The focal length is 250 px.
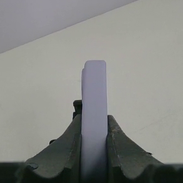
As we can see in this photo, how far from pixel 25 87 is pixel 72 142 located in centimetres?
36.7

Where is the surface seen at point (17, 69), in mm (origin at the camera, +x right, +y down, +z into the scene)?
(-141, -43, 470)

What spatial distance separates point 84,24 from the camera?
510 mm

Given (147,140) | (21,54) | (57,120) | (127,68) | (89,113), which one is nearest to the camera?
(89,113)

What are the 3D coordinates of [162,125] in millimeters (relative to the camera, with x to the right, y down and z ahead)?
(113, 55, 390)

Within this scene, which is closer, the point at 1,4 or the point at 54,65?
the point at 1,4

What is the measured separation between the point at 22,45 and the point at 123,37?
0.672 feet

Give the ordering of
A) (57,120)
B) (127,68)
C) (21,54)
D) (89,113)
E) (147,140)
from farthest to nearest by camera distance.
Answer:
(21,54) → (127,68) → (57,120) → (147,140) → (89,113)

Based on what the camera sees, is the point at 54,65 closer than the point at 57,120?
No

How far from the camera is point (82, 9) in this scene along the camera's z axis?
48.6cm

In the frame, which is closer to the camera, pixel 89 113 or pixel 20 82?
pixel 89 113

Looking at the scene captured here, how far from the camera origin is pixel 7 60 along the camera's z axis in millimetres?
481

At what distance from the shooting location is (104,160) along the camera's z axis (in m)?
0.106

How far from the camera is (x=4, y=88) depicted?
453 millimetres

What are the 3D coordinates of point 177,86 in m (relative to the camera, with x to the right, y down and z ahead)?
(0.149, -0.009, 0.422)

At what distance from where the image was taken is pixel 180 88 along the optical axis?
1.377ft

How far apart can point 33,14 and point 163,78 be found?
26.0 centimetres

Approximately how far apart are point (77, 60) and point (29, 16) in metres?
0.118

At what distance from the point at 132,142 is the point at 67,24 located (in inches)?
17.11

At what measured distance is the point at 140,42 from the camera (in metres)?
0.475

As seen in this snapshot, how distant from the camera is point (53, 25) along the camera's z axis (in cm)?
48.7

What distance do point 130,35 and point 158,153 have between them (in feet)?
0.778

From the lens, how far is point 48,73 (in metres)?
0.459
